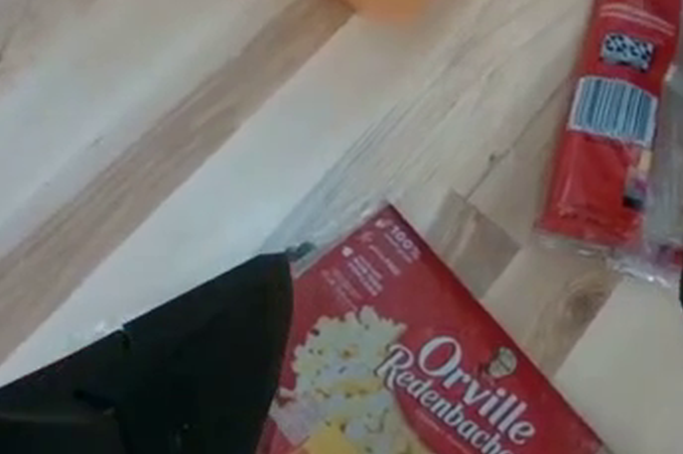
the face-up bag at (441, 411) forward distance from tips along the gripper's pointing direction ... 117 mm
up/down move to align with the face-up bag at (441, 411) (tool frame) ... down: 129 mm
